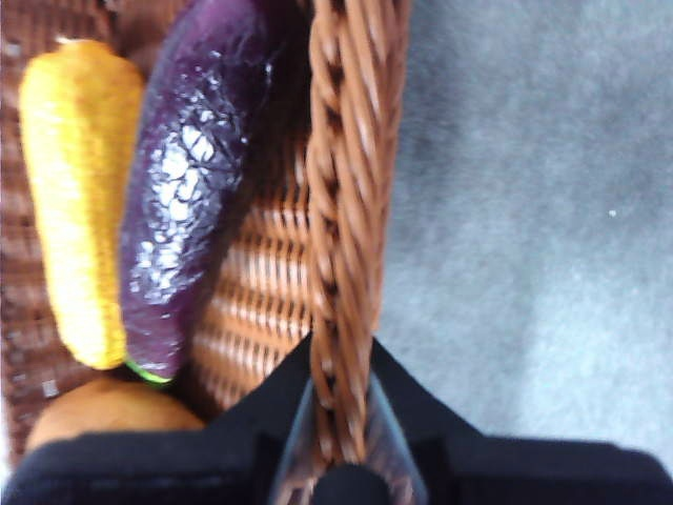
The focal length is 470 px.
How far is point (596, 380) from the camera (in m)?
0.152
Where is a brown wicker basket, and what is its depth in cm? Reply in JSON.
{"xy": [292, 278], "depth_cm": 16.8}
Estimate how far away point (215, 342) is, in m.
0.195
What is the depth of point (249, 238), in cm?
17.8
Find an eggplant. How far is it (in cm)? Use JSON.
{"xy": [227, 78], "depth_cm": 12.1}
